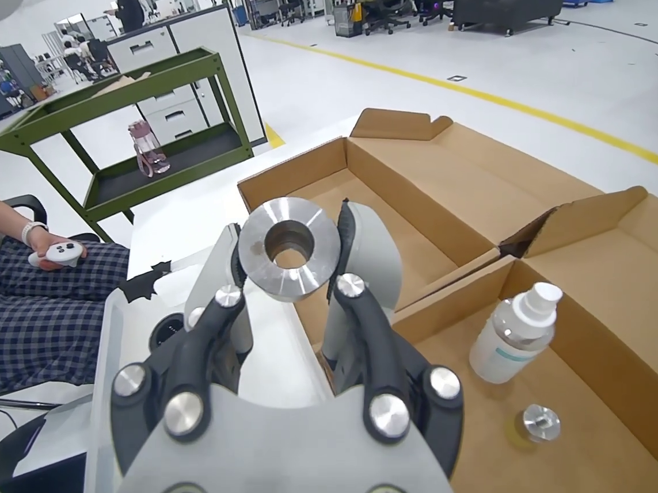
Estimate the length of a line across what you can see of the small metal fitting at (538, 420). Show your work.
Real size ≈ 2.5 cm
Edge pixels: (538, 405), (538, 442)
Apparent size = 442 - 405 = 37 px
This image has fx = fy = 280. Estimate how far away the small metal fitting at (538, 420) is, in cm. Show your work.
Distance from the camera = focal length · real size / apparent size = 280 · 2.5 / 37 = 18.9 cm
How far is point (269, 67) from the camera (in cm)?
369.6
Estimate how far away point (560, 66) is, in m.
2.00
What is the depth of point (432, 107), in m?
1.90
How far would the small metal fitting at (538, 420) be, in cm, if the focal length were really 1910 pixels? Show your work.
Distance from the camera = focal length · real size / apparent size = 1910 · 2.5 / 37 = 129.1 cm
